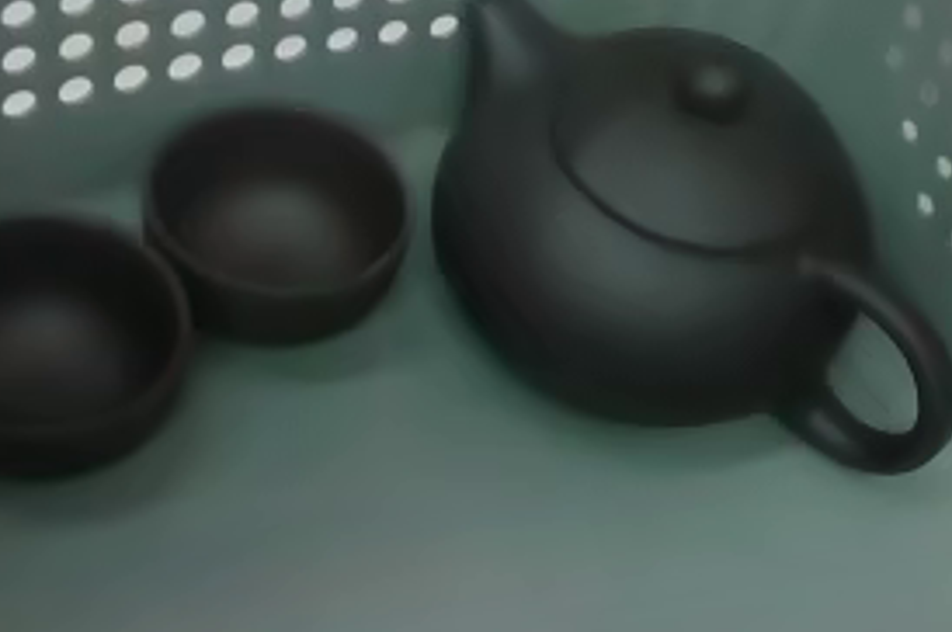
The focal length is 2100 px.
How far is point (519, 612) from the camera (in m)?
0.355
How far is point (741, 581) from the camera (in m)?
0.369
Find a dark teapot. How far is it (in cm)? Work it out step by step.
Position in the image: (651, 234)
Edges: (669, 422), (747, 51)
Size in pixels = sqrt((747 - 669)^2 + (422 - 51)^2) = 379 px
Real size: about 7.0 cm
Distance from the camera = focal length * real size / size in pixels = 2100 * 7.0 / 379 = 38.8 cm
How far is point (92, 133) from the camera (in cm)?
38.0
